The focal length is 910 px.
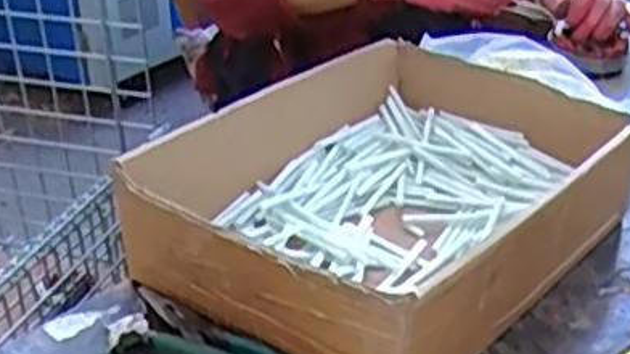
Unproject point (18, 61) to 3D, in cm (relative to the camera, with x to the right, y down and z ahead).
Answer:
(-40.9, -15.9, 129.6)

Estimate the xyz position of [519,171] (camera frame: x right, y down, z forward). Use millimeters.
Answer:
(162, -5, 709)

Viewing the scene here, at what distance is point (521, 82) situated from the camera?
737 millimetres

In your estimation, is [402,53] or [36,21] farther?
[36,21]

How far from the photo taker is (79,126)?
1320 mm

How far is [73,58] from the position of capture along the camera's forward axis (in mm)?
1260

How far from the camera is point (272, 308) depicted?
0.52 metres

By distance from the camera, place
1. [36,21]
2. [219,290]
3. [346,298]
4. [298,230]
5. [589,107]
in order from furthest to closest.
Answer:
[36,21] > [589,107] > [298,230] > [219,290] > [346,298]

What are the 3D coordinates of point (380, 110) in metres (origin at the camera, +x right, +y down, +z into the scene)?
(0.055, -0.056, 0.768)

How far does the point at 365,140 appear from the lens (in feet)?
2.46

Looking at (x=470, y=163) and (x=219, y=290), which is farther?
(x=470, y=163)

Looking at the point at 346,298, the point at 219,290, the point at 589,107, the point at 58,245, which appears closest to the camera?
the point at 346,298

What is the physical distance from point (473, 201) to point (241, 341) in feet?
0.76

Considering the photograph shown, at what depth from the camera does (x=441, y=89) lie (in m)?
0.77

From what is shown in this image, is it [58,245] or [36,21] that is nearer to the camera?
[58,245]

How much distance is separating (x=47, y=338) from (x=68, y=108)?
0.77m

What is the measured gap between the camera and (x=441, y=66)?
2.526ft

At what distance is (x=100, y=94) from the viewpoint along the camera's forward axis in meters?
1.29

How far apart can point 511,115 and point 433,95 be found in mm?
70

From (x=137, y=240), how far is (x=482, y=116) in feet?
1.05

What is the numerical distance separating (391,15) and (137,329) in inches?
25.52

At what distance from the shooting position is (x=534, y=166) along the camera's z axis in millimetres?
713

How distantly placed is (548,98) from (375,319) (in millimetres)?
322
